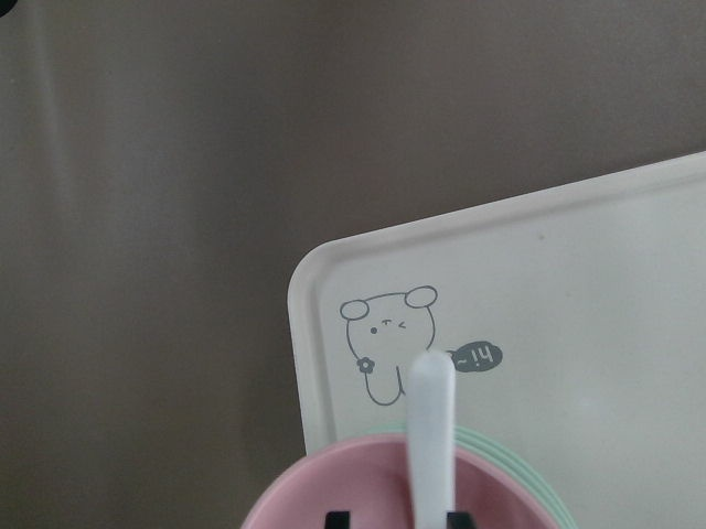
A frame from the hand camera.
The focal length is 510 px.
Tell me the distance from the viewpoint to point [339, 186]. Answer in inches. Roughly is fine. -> 13 inches
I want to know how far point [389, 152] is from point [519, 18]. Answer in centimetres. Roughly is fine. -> 11 centimetres
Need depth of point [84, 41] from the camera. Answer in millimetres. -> 423 millimetres
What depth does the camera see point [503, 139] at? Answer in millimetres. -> 289 millimetres
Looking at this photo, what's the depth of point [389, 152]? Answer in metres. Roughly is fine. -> 0.31 metres
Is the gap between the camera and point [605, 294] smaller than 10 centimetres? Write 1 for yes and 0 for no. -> 0
